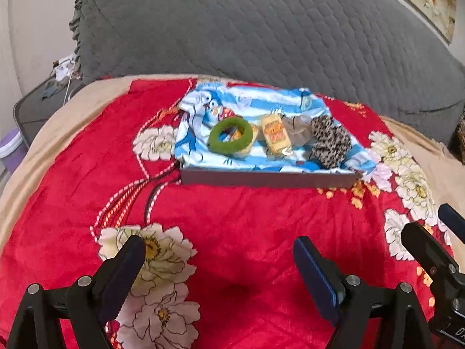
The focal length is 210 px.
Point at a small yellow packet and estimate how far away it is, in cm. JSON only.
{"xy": [276, 135], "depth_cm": 34.0}
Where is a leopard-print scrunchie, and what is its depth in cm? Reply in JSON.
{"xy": [330, 142], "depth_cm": 30.9}
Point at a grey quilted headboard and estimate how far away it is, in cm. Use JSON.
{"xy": [257, 20], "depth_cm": 49.7}
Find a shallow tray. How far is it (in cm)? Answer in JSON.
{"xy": [267, 179], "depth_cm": 29.9}
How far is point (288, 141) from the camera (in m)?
0.331
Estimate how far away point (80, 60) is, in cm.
54.3
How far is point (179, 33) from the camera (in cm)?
52.4
